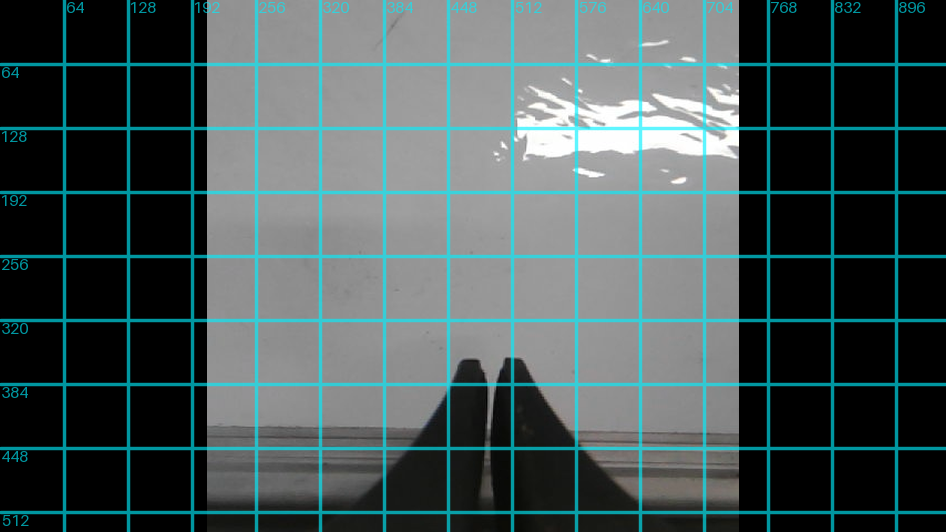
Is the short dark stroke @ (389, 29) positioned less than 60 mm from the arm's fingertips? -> no
